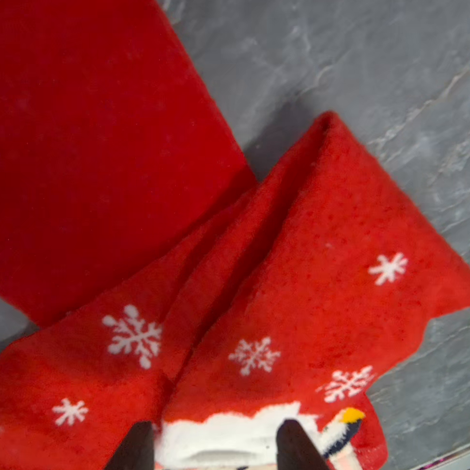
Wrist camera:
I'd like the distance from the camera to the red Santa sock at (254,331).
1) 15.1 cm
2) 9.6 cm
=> 2)
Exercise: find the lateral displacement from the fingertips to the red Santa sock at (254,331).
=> 1.4 cm right
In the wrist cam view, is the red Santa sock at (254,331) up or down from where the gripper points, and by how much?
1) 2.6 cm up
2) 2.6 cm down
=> 1)
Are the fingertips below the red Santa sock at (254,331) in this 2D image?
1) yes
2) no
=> 1)
